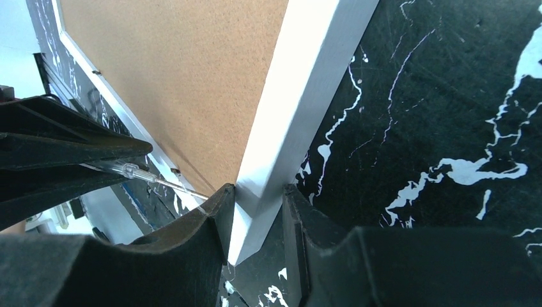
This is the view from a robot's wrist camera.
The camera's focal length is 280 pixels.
Euclidean distance, fingertips → the white frame bar located at (324, 23)? Roughly is fine.
approximately 9 cm

